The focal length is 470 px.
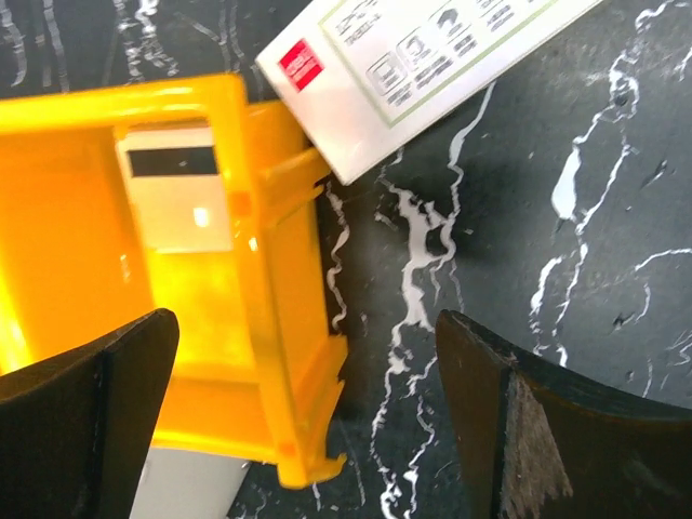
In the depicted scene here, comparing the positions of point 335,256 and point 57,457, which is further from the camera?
point 335,256

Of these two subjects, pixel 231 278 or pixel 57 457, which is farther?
pixel 231 278

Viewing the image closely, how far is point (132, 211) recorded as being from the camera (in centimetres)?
22.5

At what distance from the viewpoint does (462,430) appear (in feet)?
0.402

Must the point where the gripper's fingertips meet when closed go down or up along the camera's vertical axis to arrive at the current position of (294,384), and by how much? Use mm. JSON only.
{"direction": "down", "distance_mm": 26}

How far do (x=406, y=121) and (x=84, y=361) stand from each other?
119mm

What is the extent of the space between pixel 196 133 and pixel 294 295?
3.36 inches

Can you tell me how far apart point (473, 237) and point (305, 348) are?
0.083 m

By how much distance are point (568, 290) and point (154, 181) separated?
0.188m

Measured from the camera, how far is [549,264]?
0.635 ft

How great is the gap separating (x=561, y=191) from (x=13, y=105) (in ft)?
0.632

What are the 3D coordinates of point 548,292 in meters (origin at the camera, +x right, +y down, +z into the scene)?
(0.084, 0.014, 0.198)

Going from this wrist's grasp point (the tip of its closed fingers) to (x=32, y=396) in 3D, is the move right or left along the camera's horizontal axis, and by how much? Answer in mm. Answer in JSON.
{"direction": "left", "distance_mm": 38}

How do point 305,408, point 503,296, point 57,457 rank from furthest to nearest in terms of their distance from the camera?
point 503,296, point 305,408, point 57,457

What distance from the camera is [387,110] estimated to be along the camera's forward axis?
158 mm

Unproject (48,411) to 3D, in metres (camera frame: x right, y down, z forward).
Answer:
(-0.051, 0.026, 0.078)

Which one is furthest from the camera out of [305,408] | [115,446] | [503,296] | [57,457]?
[503,296]

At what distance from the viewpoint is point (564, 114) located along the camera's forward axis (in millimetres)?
173

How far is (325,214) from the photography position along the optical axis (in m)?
0.212

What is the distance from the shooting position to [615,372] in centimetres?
20.2

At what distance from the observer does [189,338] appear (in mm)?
250

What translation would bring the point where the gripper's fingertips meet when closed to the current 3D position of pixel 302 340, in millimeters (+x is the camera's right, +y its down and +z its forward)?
(-4, 13, 38)

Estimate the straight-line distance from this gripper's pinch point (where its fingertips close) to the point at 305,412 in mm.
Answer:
44

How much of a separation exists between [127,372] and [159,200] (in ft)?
0.413

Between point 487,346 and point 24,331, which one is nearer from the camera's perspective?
point 487,346

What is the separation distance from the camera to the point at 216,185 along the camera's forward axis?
20.8 cm

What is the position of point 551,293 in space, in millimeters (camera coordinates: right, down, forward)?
(85, 14, 197)
